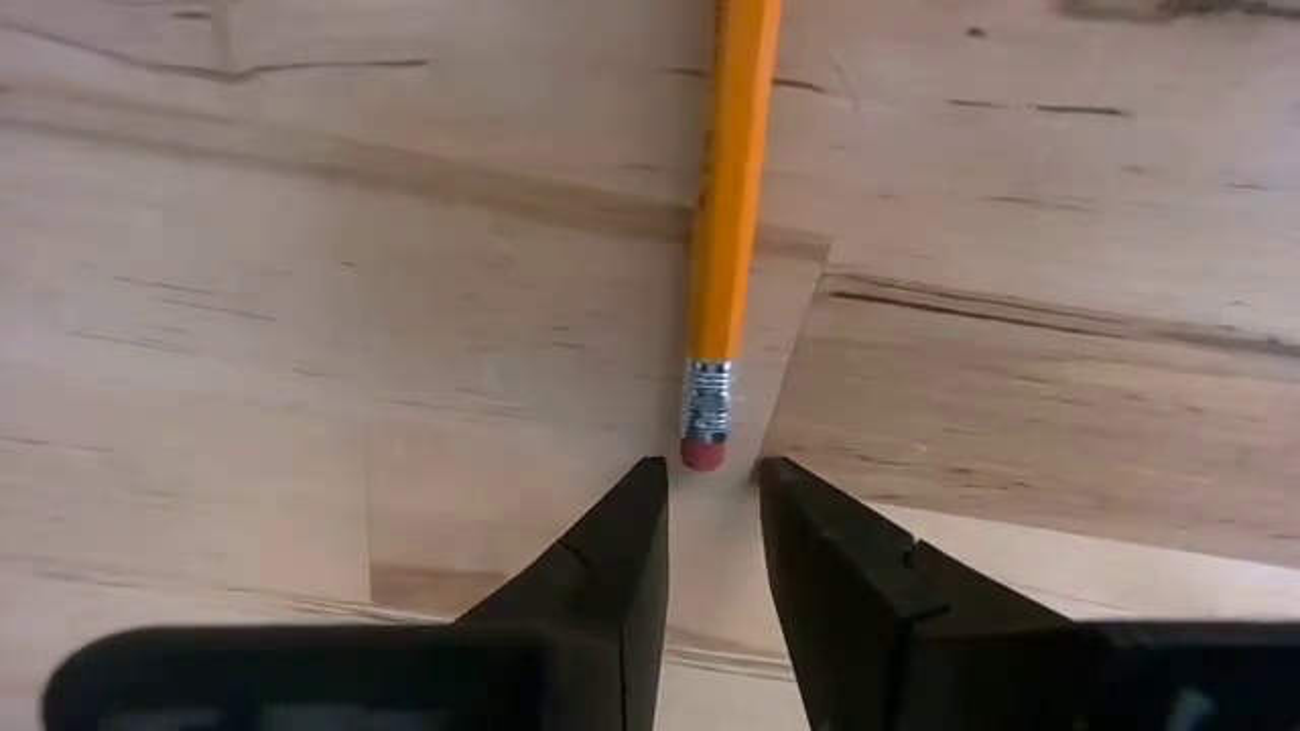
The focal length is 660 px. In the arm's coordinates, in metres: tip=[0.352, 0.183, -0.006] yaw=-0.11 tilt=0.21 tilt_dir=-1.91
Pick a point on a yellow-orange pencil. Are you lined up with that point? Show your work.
Yellow-orange pencil: at (726, 183)
Where the gripper would land: (726, 476)
Error right in the image ≈ -0.002 m
Error up in the image ≈ 0.049 m
Image right, in the arm's axes = (cos(yaw), sin(yaw)) = (cos(-0.11), sin(-0.11)) = (0.994, -0.110)
Image up, in the arm's axes = (-sin(yaw), cos(yaw)) = (0.110, 0.994)
Move = error right * image right + error up * image up = -0.002 * (0.994, -0.110) + 0.049 * (0.110, 0.994) = (0.003, 0.049) m
Target = tip + move = (0.352, 0.183) + (0.003, 0.049) = (0.355, 0.232) m
Length of the move = sqrt(0.003^2 + 0.049^2) = 0.049 m
Lined up (within 0.02 m)? 0.049 >= 0.02, so no
